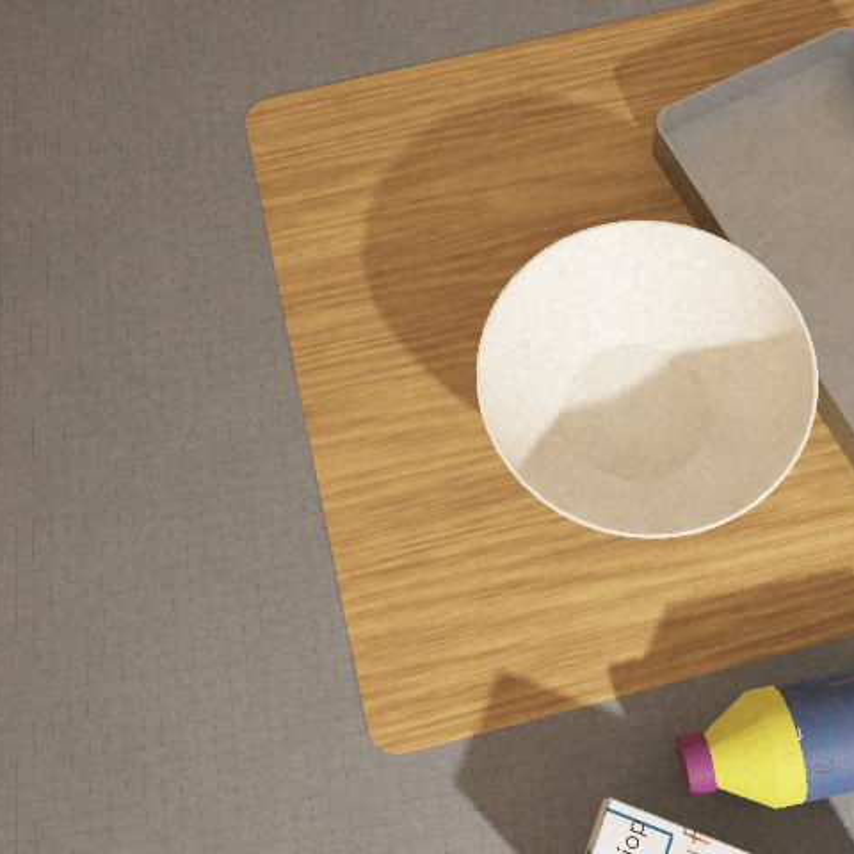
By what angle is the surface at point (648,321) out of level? Around 43 degrees
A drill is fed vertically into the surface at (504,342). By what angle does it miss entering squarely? Around 60 degrees
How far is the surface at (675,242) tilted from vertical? Around 22 degrees
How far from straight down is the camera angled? Around 20 degrees
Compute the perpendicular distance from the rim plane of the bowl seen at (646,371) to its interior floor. Around 2.4 inches
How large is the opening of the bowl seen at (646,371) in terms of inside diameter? Around 6.8 inches
